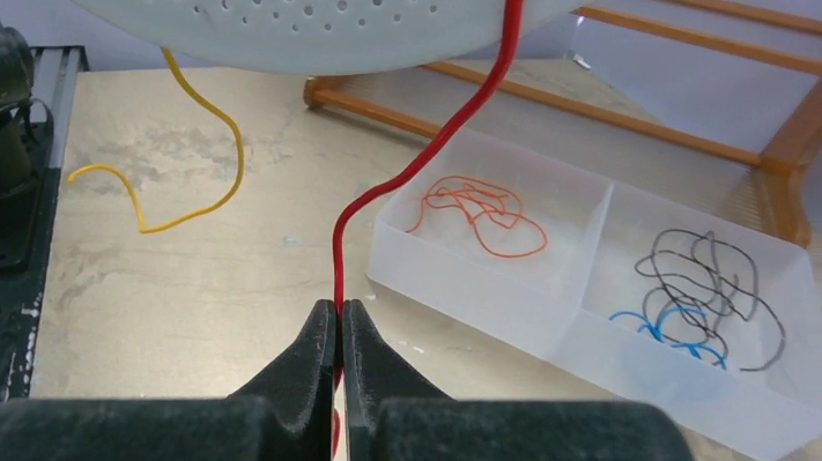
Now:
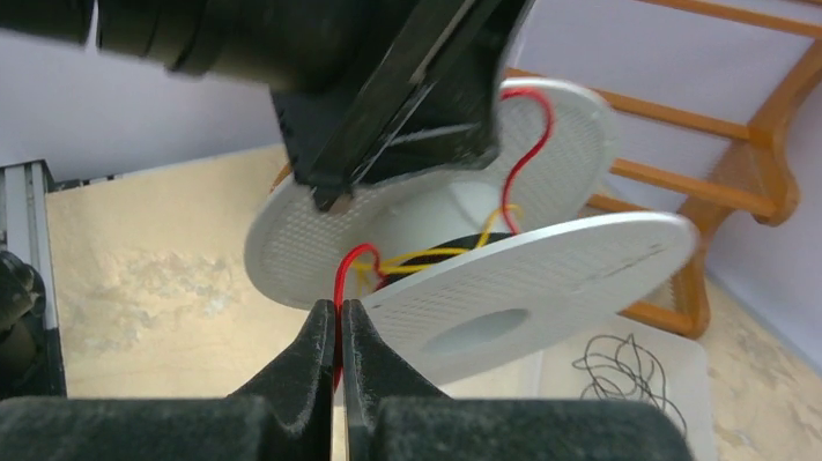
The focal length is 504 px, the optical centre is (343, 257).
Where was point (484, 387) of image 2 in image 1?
[528, 276]
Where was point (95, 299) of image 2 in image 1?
[105, 153]
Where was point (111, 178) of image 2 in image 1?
[147, 69]
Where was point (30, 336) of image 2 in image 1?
[28, 158]
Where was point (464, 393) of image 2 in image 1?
[502, 278]
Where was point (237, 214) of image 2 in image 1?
[269, 107]
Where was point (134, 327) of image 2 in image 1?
[140, 179]
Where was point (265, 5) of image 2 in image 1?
moved
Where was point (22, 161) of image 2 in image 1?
[62, 44]
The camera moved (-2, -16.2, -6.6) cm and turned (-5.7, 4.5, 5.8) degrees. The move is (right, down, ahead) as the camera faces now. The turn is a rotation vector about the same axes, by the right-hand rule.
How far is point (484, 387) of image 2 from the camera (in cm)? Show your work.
Same point in image 1: (528, 276)
Lens distortion: small
Corrected for the turn = (528, 276) rotated by (5.7, -4.5, -5.8) degrees = (483, 210)
Parallax in y = 210 - 387 = -177 px
Pixels from centre = 210 - 257 = -47 px
Depth = (focal length * move down - pixels from centre * move ahead) / parallax = (504 * (-16.2) - (-47) * (-6.6)) / (-177) = (-8164.8 - 310.2) / (-177) = -8475 / (-177) = 47.9 cm
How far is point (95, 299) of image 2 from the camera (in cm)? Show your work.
Same point in image 1: (105, 153)
Lens distortion: small
Corrected for the turn = (105, 153) rotated by (5.7, -4.5, -5.8) degrees = (35, 122)
Parallax in y = 122 - 299 = -177 px
Pixels from centre = 122 - 257 = -135 px
Depth = (focal length * move down - pixels from centre * move ahead) / parallax = (504 * (-16.2) - (-135) * (-6.6)) / (-177) = (-8164.8 - 891) / (-177) = -9055.8 / (-177) = 51.2 cm
